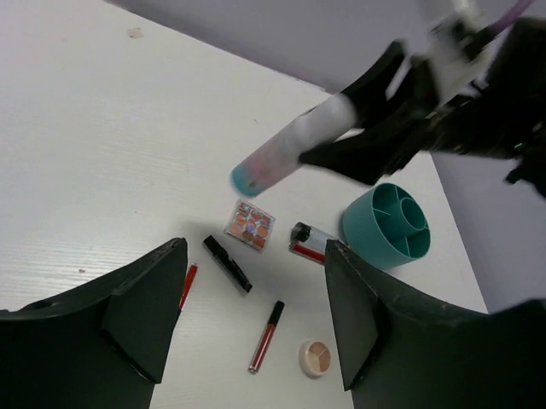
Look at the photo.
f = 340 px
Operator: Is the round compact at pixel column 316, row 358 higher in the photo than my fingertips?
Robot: No.
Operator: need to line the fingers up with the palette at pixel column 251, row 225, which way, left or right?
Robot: That's left.
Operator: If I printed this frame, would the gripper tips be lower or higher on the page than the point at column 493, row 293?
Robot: In the frame, the gripper tips appear higher than the point at column 493, row 293.
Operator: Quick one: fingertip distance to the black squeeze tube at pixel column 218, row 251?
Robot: About 33.6cm from the black squeeze tube at pixel column 218, row 251.
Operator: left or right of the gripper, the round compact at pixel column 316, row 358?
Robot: Pretty sure it's right.
